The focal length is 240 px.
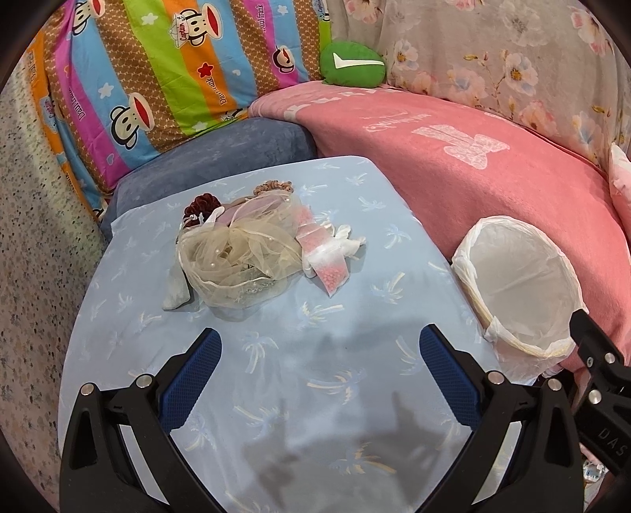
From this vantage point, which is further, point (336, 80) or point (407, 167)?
point (336, 80)

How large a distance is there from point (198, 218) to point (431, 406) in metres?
0.397

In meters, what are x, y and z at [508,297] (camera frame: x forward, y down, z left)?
(0.392, 0.083, -0.394)

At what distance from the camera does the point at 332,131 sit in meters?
0.652

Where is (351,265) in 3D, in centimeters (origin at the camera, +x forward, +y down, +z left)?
(31.5, 0.9, -4.0)

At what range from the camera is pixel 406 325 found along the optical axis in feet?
0.822

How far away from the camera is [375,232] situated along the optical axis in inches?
13.95

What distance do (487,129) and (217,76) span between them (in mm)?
1034

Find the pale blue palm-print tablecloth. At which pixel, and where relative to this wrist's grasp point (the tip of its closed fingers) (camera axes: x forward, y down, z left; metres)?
(284, 379), offset (0.093, 0.088, 0.037)

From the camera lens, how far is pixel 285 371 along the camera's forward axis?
9.00 inches

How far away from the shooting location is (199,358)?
84 mm

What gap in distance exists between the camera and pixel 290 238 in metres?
0.302

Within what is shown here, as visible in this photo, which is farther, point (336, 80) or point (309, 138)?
point (336, 80)

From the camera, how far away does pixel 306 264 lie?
0.942 ft

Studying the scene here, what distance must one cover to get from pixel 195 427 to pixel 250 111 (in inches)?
46.29

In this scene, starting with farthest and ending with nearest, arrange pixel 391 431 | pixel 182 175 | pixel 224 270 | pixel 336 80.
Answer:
pixel 336 80, pixel 182 175, pixel 224 270, pixel 391 431

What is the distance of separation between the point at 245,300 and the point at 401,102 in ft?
2.980

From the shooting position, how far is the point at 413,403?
7.57 inches
